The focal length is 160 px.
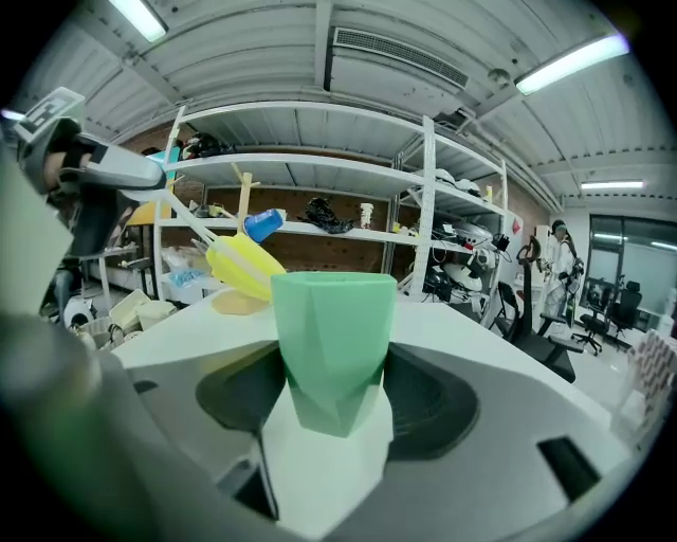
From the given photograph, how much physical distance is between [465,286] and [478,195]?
2.745 feet

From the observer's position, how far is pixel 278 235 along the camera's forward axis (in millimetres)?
1582

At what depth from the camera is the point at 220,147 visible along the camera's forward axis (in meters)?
0.81

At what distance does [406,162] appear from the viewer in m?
1.46

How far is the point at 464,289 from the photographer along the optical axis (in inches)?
46.19

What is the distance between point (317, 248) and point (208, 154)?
4.065 ft

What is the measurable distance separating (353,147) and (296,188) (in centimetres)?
70.6

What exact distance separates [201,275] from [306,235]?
1013 mm

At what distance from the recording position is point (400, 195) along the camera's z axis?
1.54m

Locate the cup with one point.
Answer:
(332, 344)

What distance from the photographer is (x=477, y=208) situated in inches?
46.84

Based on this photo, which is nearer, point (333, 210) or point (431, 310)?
point (431, 310)

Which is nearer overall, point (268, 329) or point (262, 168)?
point (268, 329)

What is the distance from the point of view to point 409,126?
0.89 meters

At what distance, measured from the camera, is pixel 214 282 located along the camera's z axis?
95.5 centimetres

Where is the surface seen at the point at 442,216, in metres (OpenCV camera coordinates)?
(1.263, -0.577, 1.667)

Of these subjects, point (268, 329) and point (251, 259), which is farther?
point (268, 329)

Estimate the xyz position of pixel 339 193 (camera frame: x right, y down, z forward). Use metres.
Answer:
(0.017, -0.719, 1.525)
